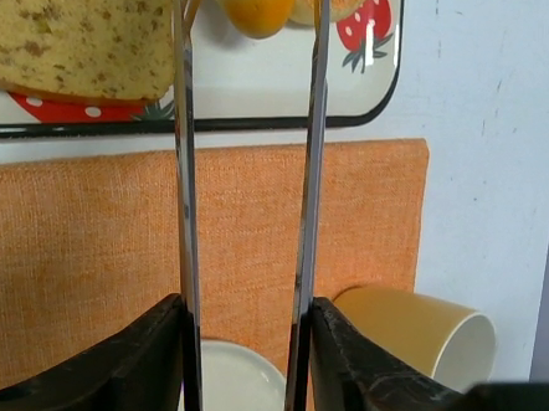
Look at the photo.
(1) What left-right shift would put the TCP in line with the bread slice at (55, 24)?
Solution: 8.1 centimeters left or so.
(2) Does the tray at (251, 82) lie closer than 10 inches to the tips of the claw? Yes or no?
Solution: Yes.
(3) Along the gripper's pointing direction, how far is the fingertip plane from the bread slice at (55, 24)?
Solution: Roughly 11.4 centimeters.
